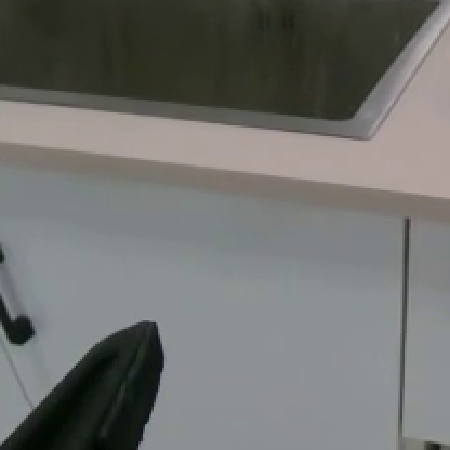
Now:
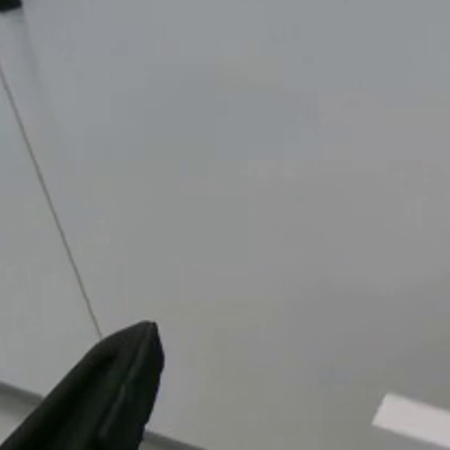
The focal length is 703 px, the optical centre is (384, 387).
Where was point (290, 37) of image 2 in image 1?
[243, 371]
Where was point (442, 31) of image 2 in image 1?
[351, 376]
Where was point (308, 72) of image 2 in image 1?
[256, 390]
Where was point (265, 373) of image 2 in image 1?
out of view
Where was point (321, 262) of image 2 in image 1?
out of view
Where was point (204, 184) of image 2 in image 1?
[178, 447]
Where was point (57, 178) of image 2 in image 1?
hidden
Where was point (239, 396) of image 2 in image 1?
out of view
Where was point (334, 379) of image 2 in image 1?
out of view
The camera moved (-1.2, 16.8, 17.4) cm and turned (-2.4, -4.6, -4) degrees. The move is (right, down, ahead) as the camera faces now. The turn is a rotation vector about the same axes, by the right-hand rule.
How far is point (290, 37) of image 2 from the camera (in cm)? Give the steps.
In image 1: (243, 371)
Lens distortion: small
Corrected for the turn = (243, 371) rotated by (2.4, 4.6, 4) degrees = (303, 334)
Disparity in y = 334 - 37 = 297 px
Pixels from centre = 334 - 387 = -53 px
Depth = (focal length × move down - pixels from centre × move ahead) / disparity = (703 × 16.8 - (-53) × 17.4) / 297 = (11810.4 - (-922.2)) / 297 = 12732.6 / 297 = 42.9 cm
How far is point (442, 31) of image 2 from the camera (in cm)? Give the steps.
In image 1: (351, 376)
Lens distortion: small
Corrected for the turn = (351, 376) rotated by (2.4, 4.6, 4) degrees = (409, 346)
Disparity in y = 346 - 31 = 315 px
Pixels from centre = 346 - 387 = -41 px
Depth = (focal length × move down - pixels from centre × move ahead) / disparity = (703 × 16.8 - (-41) × 17.4) / 315 = (11810.4 - (-713.4)) / 315 = 12523.8 / 315 = 39.8 cm
